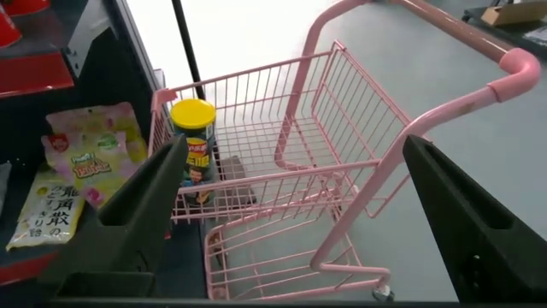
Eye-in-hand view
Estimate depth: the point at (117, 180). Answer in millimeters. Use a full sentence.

The point at (117, 180) appears at a camera distance of 613 millimeters.

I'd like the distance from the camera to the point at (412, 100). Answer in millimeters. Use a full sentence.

The depth of the point at (412, 100) is 1869 millimeters.

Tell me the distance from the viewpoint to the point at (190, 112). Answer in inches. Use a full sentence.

The distance between the lens and the point at (190, 112) is 17 inches.

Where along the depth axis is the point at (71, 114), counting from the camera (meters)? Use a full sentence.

Relative to the camera, the point at (71, 114) sits at a depth of 0.61 meters.

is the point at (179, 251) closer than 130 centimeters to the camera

yes

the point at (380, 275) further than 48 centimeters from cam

yes

